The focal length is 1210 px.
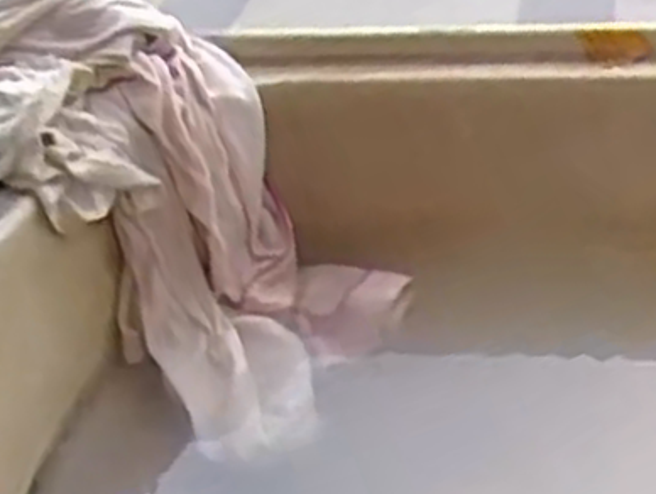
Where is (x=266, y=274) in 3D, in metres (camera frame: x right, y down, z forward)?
(-0.040, 0.019, 0.819)

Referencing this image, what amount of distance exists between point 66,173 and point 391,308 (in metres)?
0.218

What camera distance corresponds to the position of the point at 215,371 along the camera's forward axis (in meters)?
0.783

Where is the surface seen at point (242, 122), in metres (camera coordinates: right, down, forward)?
(-0.055, -0.082, 0.808)

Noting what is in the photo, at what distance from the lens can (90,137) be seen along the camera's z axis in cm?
76.7

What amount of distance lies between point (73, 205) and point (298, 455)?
0.662 ft

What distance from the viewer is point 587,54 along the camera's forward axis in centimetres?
78.7

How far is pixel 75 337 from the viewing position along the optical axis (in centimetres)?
75.5

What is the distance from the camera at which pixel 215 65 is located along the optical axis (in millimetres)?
831

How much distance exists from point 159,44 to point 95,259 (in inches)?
5.99

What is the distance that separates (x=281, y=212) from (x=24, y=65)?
0.187m

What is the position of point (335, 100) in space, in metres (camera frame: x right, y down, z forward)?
(0.006, -0.099, 0.823)

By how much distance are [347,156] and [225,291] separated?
0.121 metres

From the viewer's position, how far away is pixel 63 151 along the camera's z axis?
75.5cm

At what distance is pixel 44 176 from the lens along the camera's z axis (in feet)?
2.449

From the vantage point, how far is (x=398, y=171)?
81.7cm

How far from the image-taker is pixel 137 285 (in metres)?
0.790

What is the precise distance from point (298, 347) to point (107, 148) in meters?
0.170
